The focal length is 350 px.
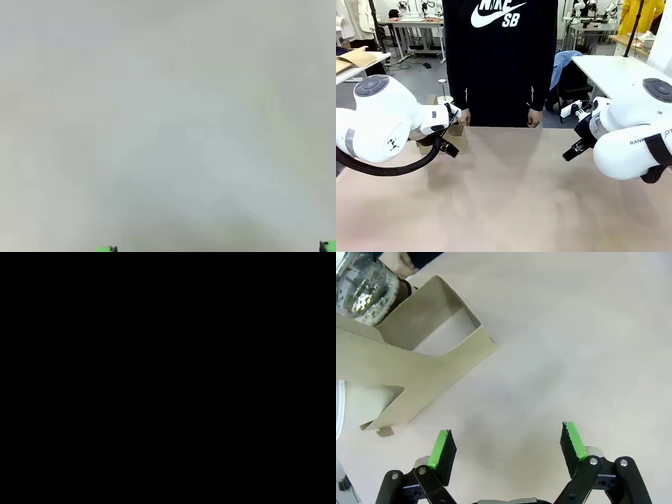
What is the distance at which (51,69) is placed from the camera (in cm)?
26.4

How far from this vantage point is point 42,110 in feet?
0.845

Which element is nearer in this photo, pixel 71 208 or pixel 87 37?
pixel 71 208

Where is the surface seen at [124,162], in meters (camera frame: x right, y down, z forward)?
(-0.032, 0.026, 0.252)

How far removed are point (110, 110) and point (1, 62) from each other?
10.3 centimetres

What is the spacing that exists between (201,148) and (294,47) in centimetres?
11.6

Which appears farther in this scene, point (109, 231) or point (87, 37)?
point (87, 37)

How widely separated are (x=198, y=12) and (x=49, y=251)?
0.712 feet

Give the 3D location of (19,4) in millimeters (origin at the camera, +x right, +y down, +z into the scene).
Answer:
(-130, -107, 275)

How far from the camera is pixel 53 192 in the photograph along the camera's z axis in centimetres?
24.6

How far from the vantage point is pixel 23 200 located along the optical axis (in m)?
0.244

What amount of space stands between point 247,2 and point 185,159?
143 mm

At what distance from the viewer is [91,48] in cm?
26.8

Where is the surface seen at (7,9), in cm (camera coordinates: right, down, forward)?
(-14.0, -10.3, 27.4)

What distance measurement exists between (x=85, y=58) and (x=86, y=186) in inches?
3.82

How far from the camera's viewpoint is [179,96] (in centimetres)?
26.3

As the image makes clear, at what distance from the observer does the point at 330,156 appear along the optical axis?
0.848ft

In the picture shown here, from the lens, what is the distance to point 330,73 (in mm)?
272

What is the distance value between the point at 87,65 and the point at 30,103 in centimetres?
5.2

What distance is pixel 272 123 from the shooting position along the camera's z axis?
0.262m
